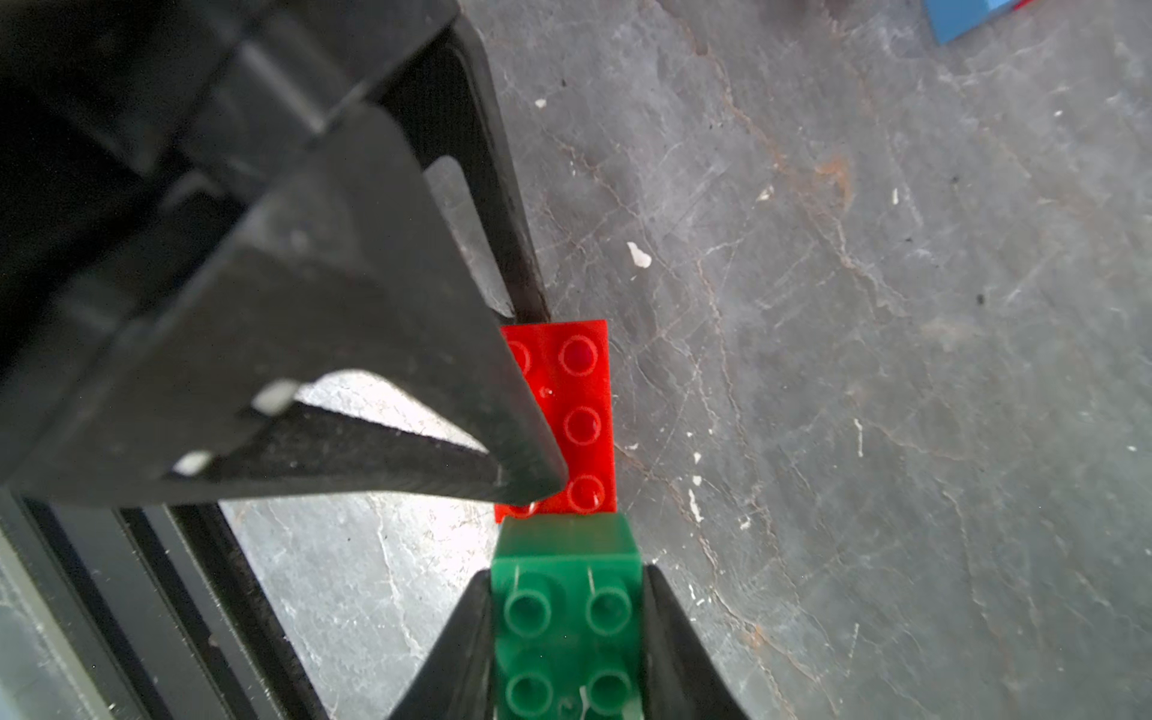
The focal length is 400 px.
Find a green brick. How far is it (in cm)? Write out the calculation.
Position in the image: (566, 563)
Edge pixels: (495, 616), (639, 616)
Size in the image = 639 − 495 = 144 px
Physical size ≈ 2.9 cm
Depth = focal length × physical size ÷ size in the image = 400 × 2.9 ÷ 144 = 8.1 cm
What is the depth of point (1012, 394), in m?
0.17
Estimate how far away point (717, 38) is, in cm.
15.1
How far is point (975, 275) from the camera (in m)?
0.16
